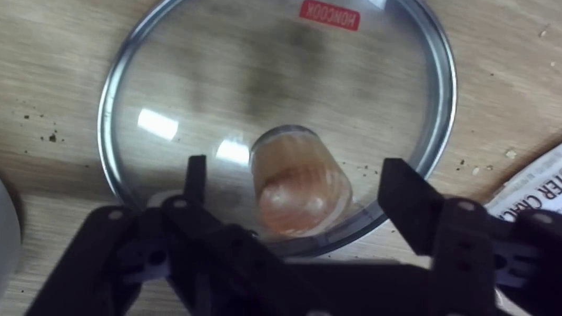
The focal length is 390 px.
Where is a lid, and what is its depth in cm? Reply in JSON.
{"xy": [295, 40], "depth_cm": 17.5}
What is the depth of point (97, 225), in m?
0.106
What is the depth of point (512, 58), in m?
0.191
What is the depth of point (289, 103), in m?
0.189
